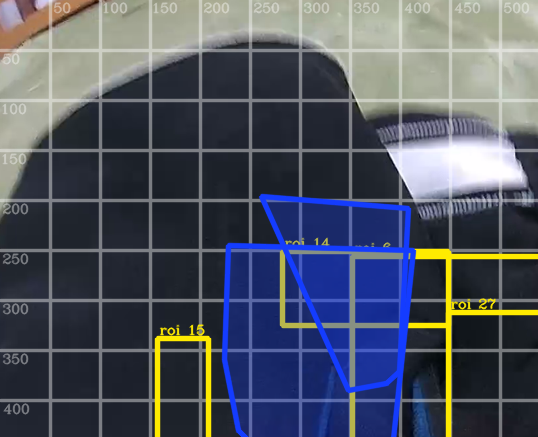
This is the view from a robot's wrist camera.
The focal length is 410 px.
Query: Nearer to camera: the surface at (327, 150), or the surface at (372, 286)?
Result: the surface at (372, 286)
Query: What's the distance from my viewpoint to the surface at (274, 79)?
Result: 20 cm
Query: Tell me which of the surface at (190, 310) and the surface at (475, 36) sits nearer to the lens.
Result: the surface at (190, 310)
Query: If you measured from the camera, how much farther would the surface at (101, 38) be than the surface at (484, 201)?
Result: 57 cm
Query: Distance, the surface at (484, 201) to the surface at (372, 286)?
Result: 6 cm
